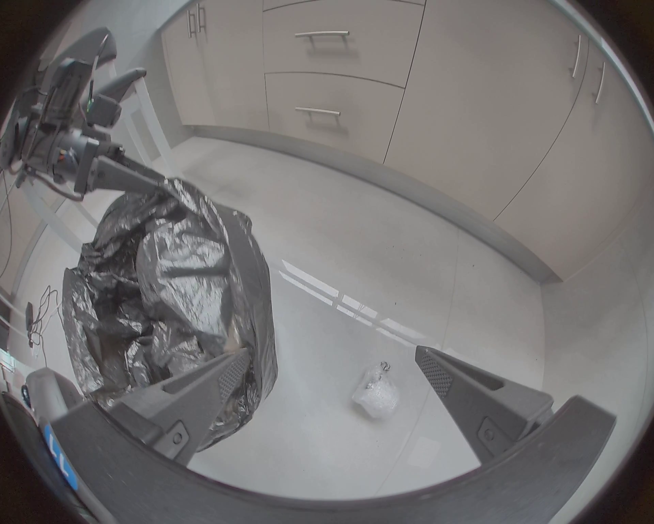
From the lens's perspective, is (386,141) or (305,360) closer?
(305,360)

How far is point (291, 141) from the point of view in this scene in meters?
0.62

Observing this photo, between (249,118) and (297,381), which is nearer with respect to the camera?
(297,381)

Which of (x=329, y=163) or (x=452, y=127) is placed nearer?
(x=452, y=127)

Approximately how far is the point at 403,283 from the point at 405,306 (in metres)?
0.06

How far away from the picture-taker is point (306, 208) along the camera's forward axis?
509 millimetres

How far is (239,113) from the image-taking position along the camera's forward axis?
54.4cm

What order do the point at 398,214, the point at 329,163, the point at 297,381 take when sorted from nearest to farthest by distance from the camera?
the point at 297,381
the point at 398,214
the point at 329,163

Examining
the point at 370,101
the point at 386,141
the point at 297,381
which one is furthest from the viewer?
the point at 386,141

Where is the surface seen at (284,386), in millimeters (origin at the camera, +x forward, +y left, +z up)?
(280, 80, -229)

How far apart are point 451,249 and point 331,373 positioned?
482 millimetres

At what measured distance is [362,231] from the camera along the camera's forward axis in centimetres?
48.0

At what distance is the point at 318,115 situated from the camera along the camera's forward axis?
17.59 inches

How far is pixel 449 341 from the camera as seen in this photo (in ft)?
1.11

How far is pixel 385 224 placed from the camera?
1.646ft

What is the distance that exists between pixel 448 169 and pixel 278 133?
59.1 centimetres

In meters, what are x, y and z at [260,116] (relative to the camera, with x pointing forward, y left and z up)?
(0.527, 0.256, 0.553)

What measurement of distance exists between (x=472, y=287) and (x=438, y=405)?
1.072 ft

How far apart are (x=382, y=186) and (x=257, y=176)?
461 mm

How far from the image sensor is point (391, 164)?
1.548 feet

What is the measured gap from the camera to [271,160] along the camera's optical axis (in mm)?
651

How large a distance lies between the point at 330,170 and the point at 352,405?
0.72m

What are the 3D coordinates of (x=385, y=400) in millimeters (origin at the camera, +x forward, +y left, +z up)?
(235, -94, -225)
